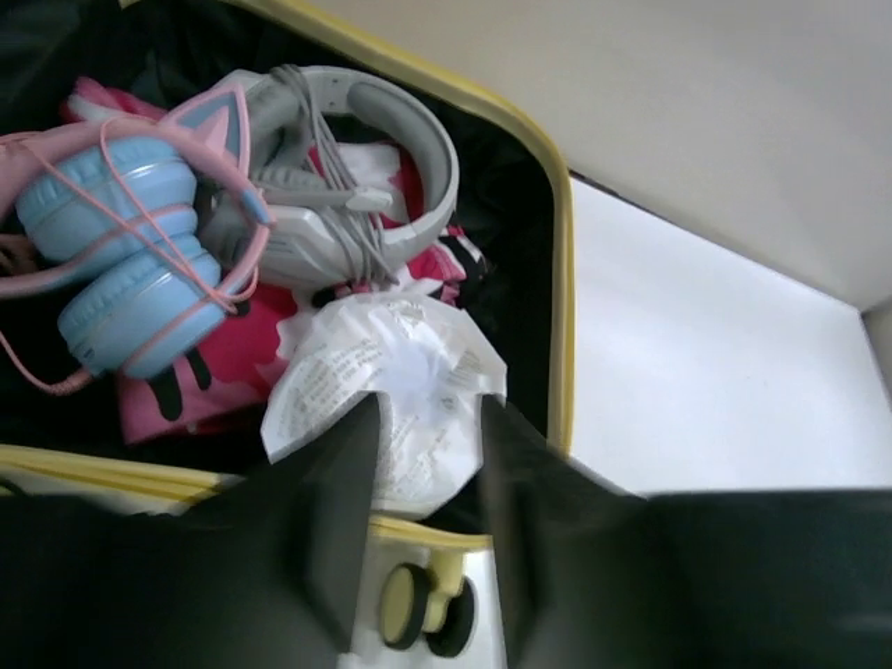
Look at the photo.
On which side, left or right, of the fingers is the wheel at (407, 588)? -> Left.
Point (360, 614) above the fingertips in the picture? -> No.
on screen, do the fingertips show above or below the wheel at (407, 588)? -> Above.
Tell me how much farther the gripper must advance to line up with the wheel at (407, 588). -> 1.8 centimetres.
